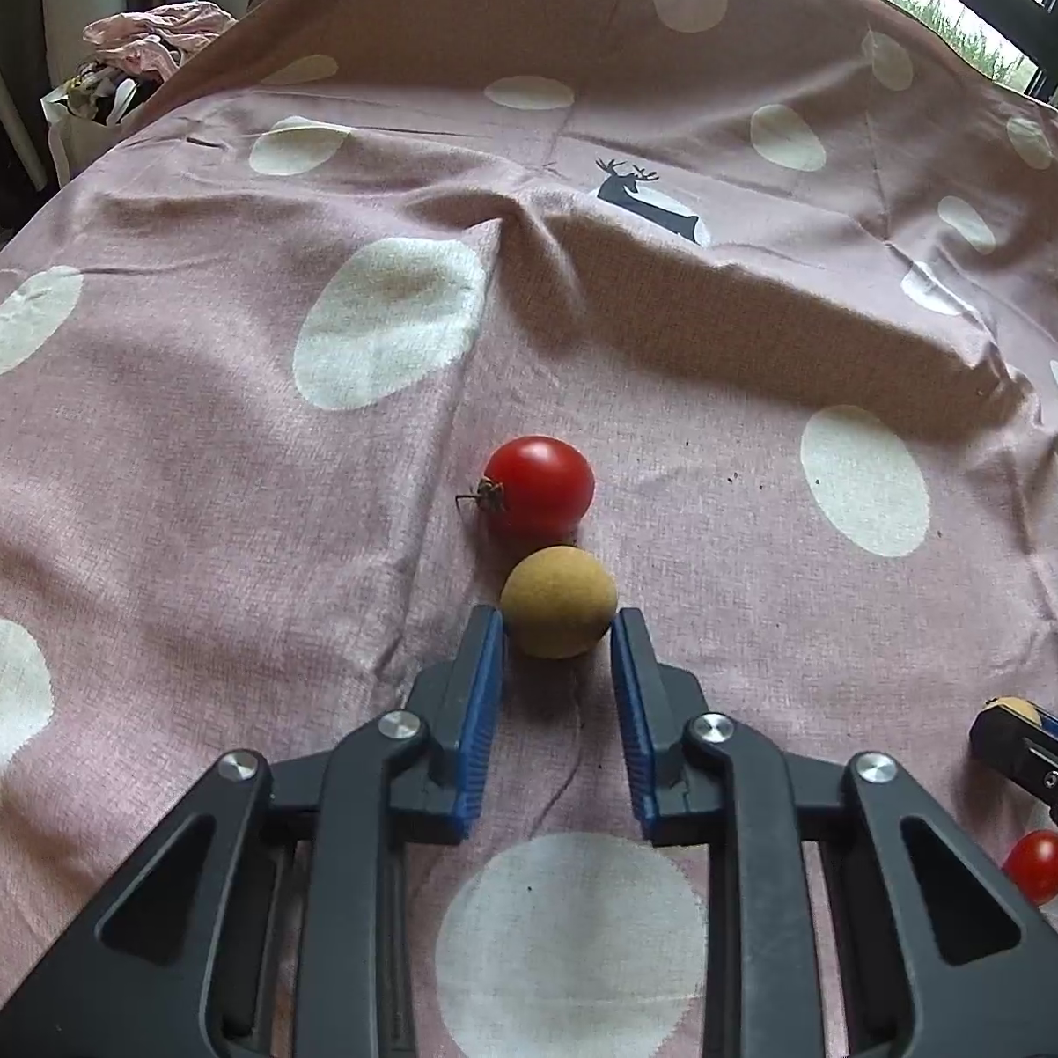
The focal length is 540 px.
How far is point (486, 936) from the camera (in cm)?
9.0
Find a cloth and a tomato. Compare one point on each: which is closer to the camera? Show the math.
Cloth: at (676, 205), depth ≈ 26.7 cm
Tomato: at (534, 491), depth ≈ 13.4 cm
Compare the depths: 13.4 < 26.7
Closer to the camera: tomato
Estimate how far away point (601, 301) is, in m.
0.19
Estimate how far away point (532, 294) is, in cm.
17.7
